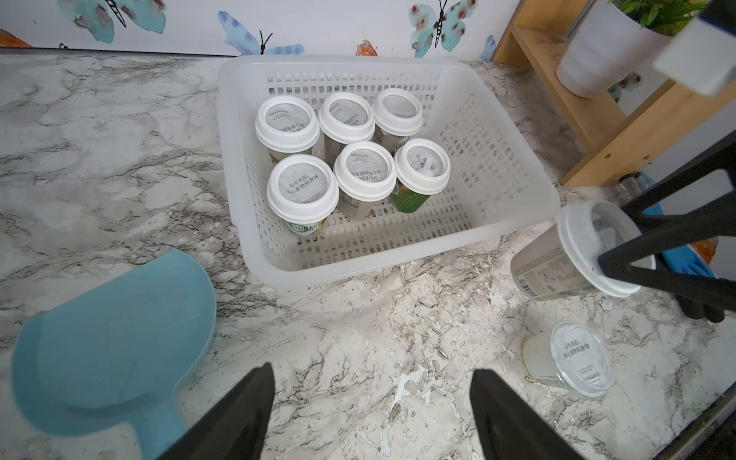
**Operator check: the white perforated basket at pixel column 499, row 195 left or right of TCP?
A) left
B) right**
B) right

**23 centimetres forward along the gripper axis — would that still leave it short of the blue scoop at pixel column 105, row 355?
A) Yes
B) No**
B) No

**Estimate how far from the lens the white perforated basket is.
A) 34.0 centimetres
B) 21.3 centimetres**
A) 34.0 centimetres

**My fingers vs the blue scoop at pixel column 105, row 355: how far apart, left to right?
A) right 23.9 centimetres
B) left 23.9 centimetres**
B) left 23.9 centimetres

